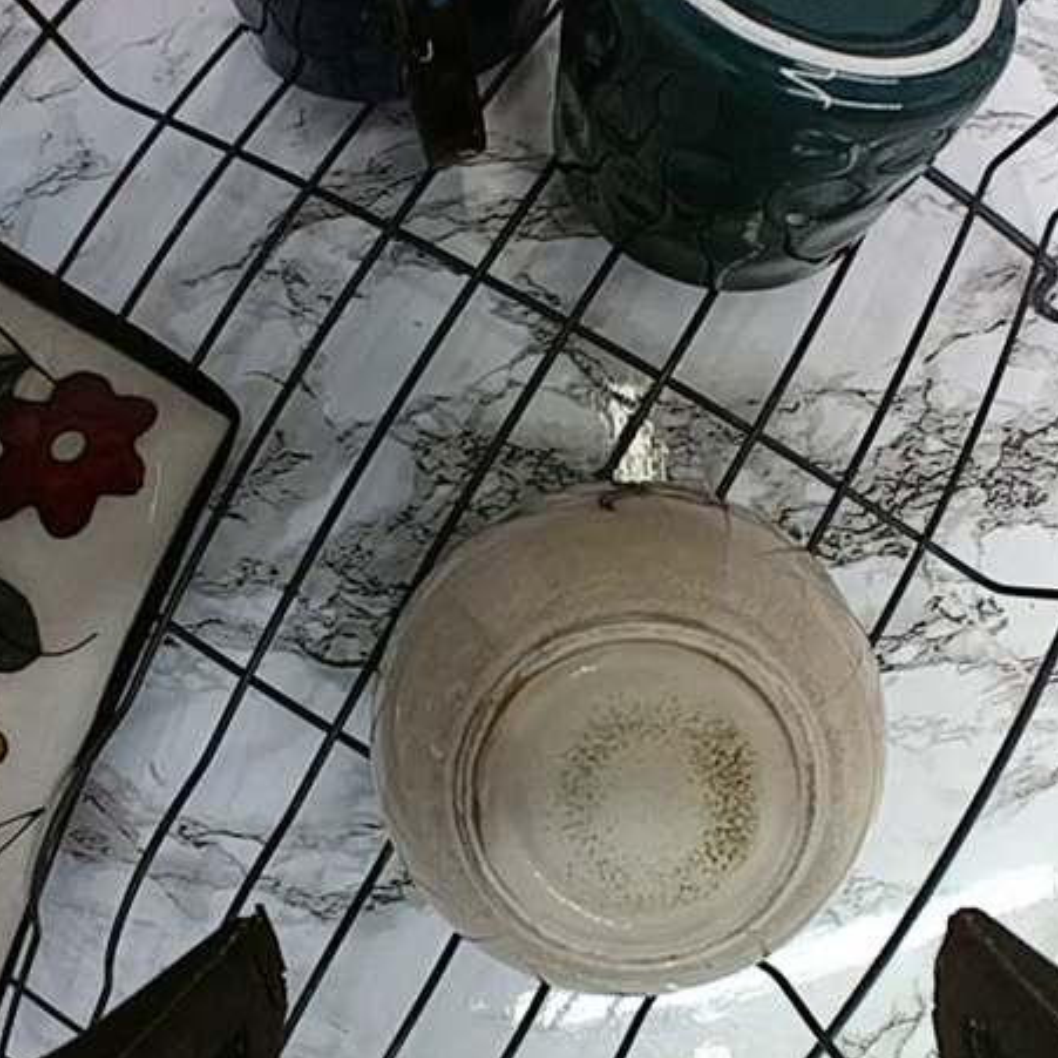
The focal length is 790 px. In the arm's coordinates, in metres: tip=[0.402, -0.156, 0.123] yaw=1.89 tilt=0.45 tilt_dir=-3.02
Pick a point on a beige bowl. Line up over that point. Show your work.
Beige bowl: at (627, 719)
Going straight down, the gripper lands at: (589, 885)
Offset right in the picture ≈ 0.006 m
Offset up in the picture ≈ 0.028 m
Picture right, in the arm's axes = (cos(yaw), sin(yaw)) = (cos(1.89), sin(1.89)) = (-0.314, 0.949)
Picture up, in the arm's axes = (-sin(yaw), cos(yaw)) = (-0.949, -0.314)
Move = offset right × picture right + offset up × picture up = 0.006 × (-0.314, 0.949) + 0.028 × (-0.949, -0.314) = (-0.028, -0.003) m
Goal = tip + move = (0.402, -0.156) + (-0.028, -0.003) = (0.374, -0.159) m
Distance to move = √((-0.028)² + (-0.003)²) = 0.028 m
Lined up before moving (within 0.02 m)? 0.028 ≥ 0.02, so no
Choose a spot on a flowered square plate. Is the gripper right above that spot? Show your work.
Flowered square plate: at (29, 453)
Going straight down, the gripper lands at: (589, 885)
Offset right in the picture ≈ -0.118 m
Offset up in the picture ≈ 0.078 m
Picture right, in the arm's axes = (cos(yaw), sin(yaw)) = (cos(1.89), sin(1.89)) = (-0.314, 0.949)
Picture up, in the arm's axes = (-sin(yaw), cos(yaw)) = (-0.949, -0.314)
Move = offset right × picture right + offset up × picture up = -0.118 × (-0.314, 0.949) + 0.078 × (-0.949, -0.314) = (-0.037, -0.136) m
Goal = tip + move = (0.402, -0.156) + (-0.037, -0.136) = (0.365, -0.292) m
Distance to move = √((-0.037)² + (-0.136)²) = 0.141 m
Lined up (within 0.02 m)? 0.141 ≥ 0.02, so no
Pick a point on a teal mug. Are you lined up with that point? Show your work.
Teal mug: at (742, 120)
Going straight down, the gripper lands at: (589, 885)
Offset right in the picture ≈ 0.027 m
Offset up in the picture ≈ 0.125 m
Picture right, in the arm's axes = (cos(yaw), sin(yaw)) = (cos(1.89), sin(1.89)) = (-0.314, 0.949)
Picture up, in the arm's axes = (-sin(yaw), cos(yaw)) = (-0.949, -0.314)
Move = offset right × picture right + offset up × picture up = 0.027 × (-0.314, 0.949) + 0.125 × (-0.949, -0.314) = (-0.127, -0.014) m
Goal = tip + move = (0.402, -0.156) + (-0.127, -0.014) = (0.275, -0.170) m
Distance to move = √((-0.127)² + (-0.014)²) = 0.128 m
Lined up (within 0.02 m)? 0.128 ≥ 0.02, so no
